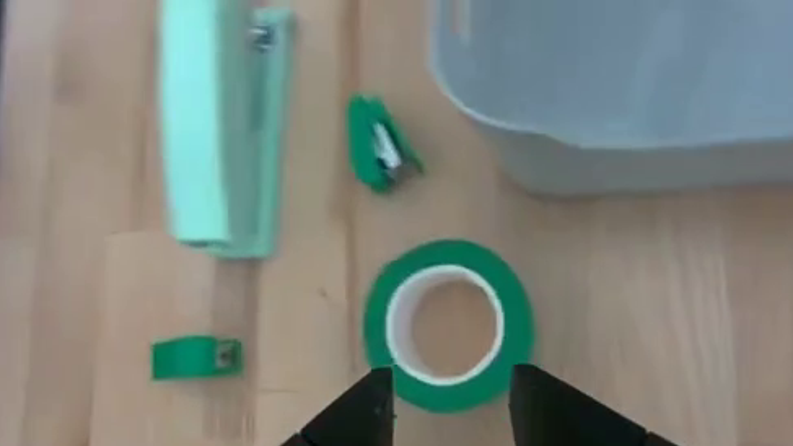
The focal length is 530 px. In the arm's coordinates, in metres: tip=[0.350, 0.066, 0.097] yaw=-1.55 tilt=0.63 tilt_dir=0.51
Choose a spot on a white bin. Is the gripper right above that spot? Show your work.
White bin: pixel (627, 95)
Where the gripper would land: (511, 389)
Offset right in the image: about 0.048 m
Offset up in the image: about 0.109 m
Image right, in the arm's axes = (cos(yaw), sin(yaw)) = (cos(-1.55), sin(-1.55)) = (0.021, -1.000)
Image up, in the arm's axes = (-sin(yaw), cos(yaw)) = (1.000, 0.021)
Move = offset right * image right + offset up * image up = 0.048 * (0.021, -1.000) + 0.109 * (1.000, 0.021) = (0.110, -0.046) m
Target = tip + move = (0.350, 0.066) + (0.110, -0.046) = (0.460, 0.020) m
Distance to move = sqrt(0.110^2 + (-0.046)^2) = 0.119 m
Lined up (within 0.02 m)? 0.119 >= 0.02, so no
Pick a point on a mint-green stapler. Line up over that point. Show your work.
Mint-green stapler: pixel (225, 41)
Where the gripper would land: (511, 389)
Offset right in the image: about -0.098 m
Offset up in the image: about 0.133 m
Image right, in the arm's axes = (cos(yaw), sin(yaw)) = (cos(-1.55), sin(-1.55)) = (0.021, -1.000)
Image up, in the arm's axes = (-sin(yaw), cos(yaw)) = (1.000, 0.021)
Move = offset right * image right + offset up * image up = -0.098 * (0.021, -1.000) + 0.133 * (1.000, 0.021) = (0.131, 0.101) m
Target = tip + move = (0.350, 0.066) + (0.131, 0.101) = (0.481, 0.167) m
Distance to move = sqrt(0.131^2 + 0.101^2) = 0.165 m
Already lined up (within 0.02 m)? 0.165 >= 0.02, so no
